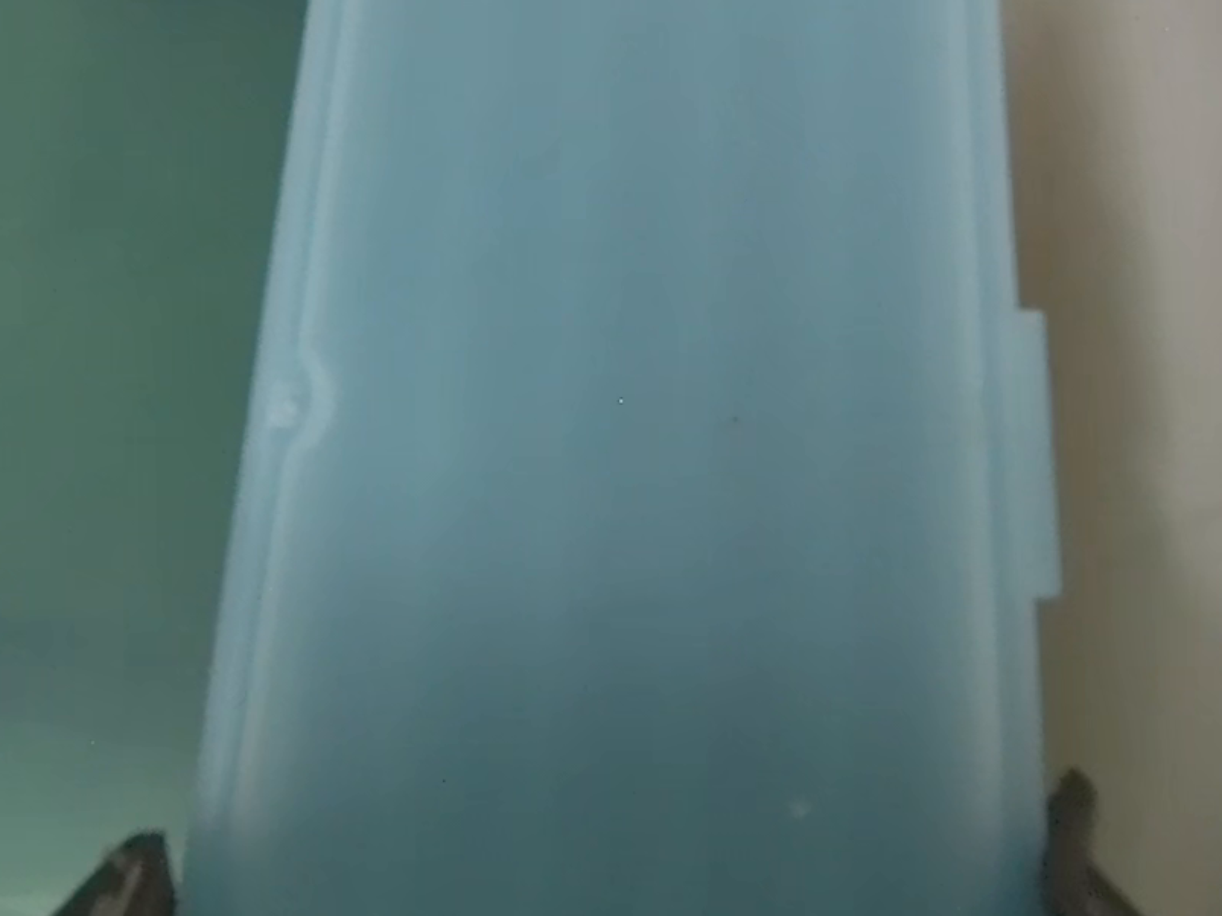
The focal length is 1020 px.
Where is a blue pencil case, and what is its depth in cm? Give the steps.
Pixel: (779, 583)
Opposite edges: (256, 371), (1046, 371)
Size in the image = 1046 - 256 = 790 px
Physical size: about 7.7 cm
Distance from the camera = focal length * physical size / size in the image = 1020 * 7.7 / 790 = 9.9 cm
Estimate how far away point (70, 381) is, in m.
0.133
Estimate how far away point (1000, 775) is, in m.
0.088
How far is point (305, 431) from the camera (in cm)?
9.8
